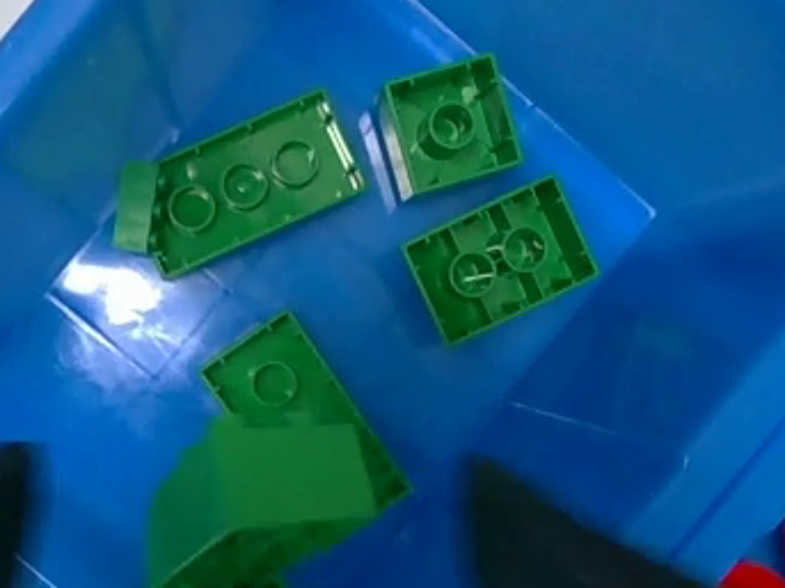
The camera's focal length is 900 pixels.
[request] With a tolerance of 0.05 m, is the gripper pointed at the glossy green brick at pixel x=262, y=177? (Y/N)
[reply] Y.
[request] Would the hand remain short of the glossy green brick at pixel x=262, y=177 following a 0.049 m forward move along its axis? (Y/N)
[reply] Y.
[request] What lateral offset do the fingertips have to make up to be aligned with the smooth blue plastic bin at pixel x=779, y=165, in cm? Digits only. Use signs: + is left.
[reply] -11.8
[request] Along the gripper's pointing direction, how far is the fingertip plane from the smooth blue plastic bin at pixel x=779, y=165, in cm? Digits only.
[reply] 8.2
